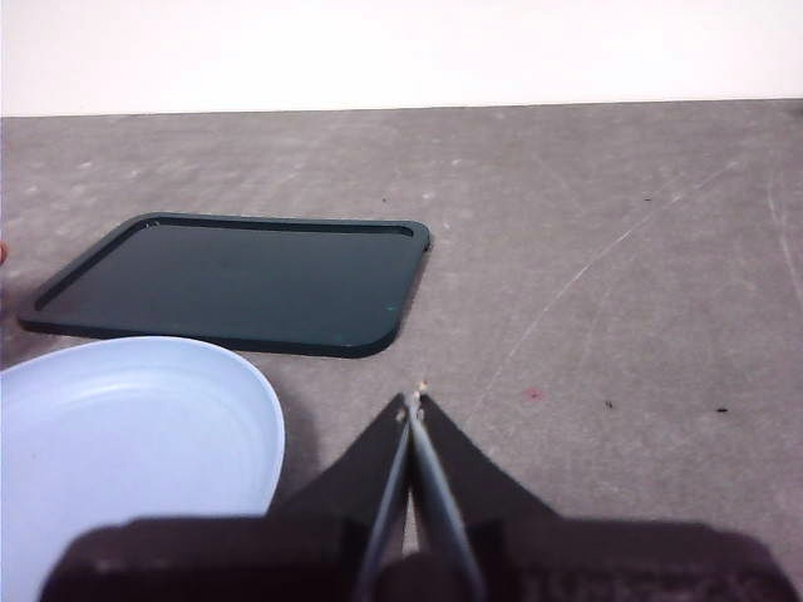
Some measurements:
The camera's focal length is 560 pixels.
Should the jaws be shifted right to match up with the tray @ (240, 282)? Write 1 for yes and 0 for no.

0

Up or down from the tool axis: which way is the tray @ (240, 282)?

Down.

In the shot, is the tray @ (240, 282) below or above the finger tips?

Above.

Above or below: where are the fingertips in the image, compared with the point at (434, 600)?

Above.

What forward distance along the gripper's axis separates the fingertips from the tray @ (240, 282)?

26.2 centimetres.

